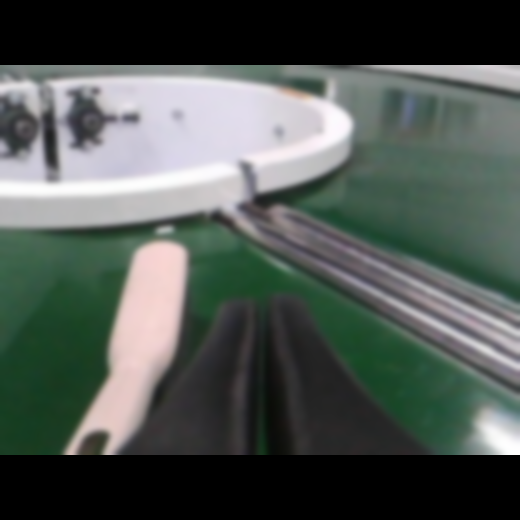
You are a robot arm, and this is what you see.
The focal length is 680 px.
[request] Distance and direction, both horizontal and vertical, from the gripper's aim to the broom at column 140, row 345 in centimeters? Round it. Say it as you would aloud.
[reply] six centimetres to the left; fourteen centimetres down
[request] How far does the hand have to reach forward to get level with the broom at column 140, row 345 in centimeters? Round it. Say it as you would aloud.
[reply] twenty centimetres
